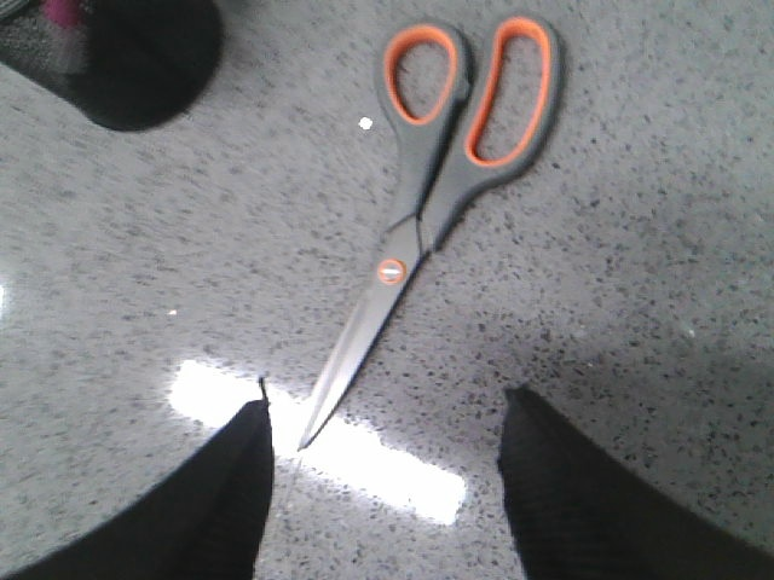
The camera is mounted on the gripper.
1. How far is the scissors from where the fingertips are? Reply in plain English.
The scissors is 145 mm away.
